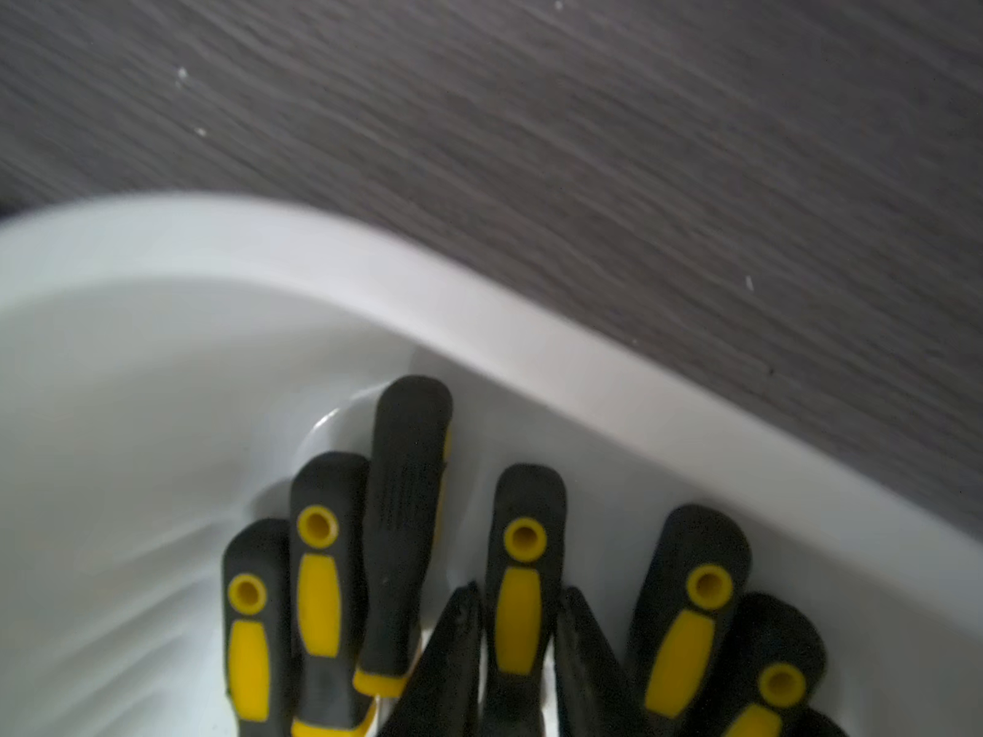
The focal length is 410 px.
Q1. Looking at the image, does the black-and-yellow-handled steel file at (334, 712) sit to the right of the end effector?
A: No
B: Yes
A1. A

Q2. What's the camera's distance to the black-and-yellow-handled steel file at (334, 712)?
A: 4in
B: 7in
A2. A

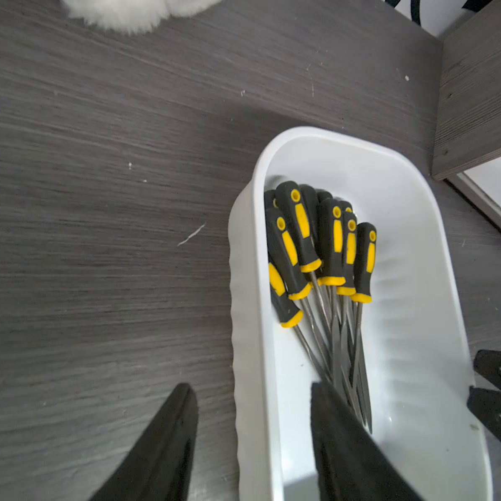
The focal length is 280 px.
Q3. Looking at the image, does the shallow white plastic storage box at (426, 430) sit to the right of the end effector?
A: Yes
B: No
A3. A

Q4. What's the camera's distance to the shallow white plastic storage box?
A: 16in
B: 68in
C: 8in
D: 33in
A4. C

